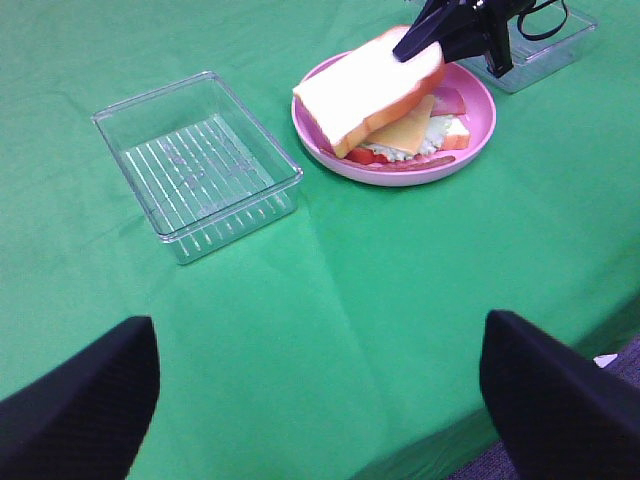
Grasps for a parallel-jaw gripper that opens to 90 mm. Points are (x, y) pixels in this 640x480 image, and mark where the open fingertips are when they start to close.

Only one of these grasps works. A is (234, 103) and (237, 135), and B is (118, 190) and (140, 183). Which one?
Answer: B

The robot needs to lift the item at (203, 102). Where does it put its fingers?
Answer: [[240, 157], [281, 136]]

